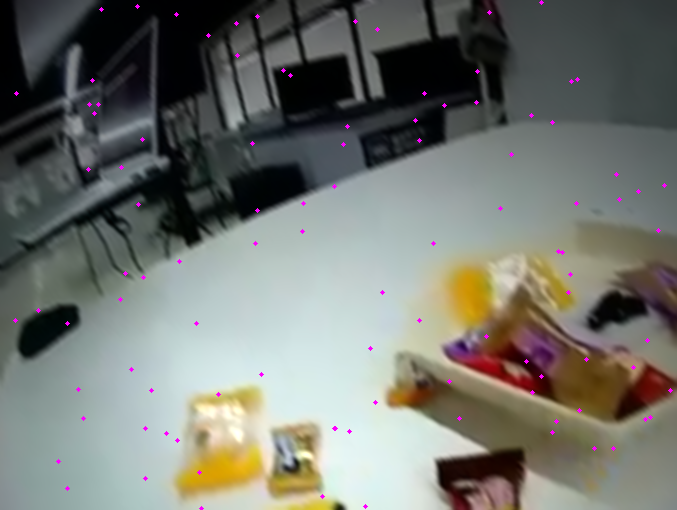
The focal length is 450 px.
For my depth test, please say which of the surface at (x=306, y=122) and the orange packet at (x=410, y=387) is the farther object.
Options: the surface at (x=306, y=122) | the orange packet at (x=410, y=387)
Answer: the surface at (x=306, y=122)
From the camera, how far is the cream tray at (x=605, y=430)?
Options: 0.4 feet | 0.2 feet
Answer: 0.4 feet
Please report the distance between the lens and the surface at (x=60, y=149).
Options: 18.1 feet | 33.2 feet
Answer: 18.1 feet
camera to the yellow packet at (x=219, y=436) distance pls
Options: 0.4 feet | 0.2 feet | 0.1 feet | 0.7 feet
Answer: 0.7 feet
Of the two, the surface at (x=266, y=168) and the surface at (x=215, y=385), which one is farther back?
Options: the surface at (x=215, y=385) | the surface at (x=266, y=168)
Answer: the surface at (x=266, y=168)
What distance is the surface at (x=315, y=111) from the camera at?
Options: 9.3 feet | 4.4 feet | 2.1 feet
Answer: 9.3 feet
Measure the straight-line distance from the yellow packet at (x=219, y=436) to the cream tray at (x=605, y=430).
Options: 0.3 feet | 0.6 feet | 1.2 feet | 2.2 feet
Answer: 0.6 feet
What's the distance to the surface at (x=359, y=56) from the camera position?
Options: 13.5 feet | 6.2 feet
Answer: 13.5 feet
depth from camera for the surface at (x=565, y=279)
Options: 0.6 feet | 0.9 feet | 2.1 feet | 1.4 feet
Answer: 0.9 feet
